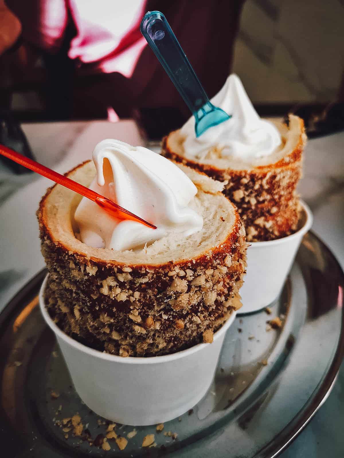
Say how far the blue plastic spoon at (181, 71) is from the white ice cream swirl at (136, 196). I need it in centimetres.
8.0 centimeters

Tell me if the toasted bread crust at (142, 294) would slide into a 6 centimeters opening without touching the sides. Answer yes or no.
no

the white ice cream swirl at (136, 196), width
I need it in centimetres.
5.1 centimeters

